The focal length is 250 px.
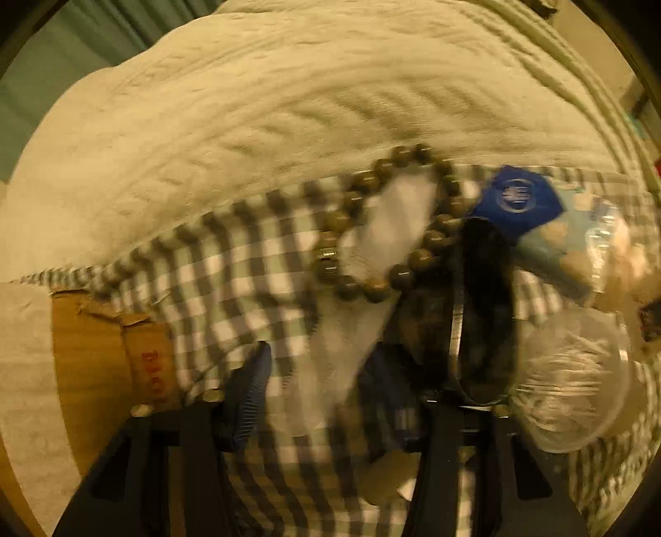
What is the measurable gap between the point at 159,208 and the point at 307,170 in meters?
0.083

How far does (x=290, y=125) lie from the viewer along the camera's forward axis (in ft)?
0.347

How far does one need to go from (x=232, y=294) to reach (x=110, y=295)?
0.338 ft

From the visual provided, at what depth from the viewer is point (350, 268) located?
107 millimetres

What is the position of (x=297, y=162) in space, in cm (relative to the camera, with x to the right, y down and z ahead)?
(-1.3, -5.2, 10.5)

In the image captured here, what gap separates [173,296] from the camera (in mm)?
118

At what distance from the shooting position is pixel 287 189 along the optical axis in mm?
107

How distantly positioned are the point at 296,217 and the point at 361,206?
0.029 m

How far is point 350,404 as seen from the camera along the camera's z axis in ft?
0.345

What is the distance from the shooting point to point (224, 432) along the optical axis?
0.063 metres

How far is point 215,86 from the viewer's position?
0.124 metres

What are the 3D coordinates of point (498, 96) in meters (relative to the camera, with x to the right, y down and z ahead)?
(0.102, -0.108, 0.094)

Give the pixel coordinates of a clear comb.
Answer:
[331, 351]

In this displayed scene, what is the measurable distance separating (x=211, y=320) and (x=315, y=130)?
10.4cm

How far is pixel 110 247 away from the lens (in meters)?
0.117
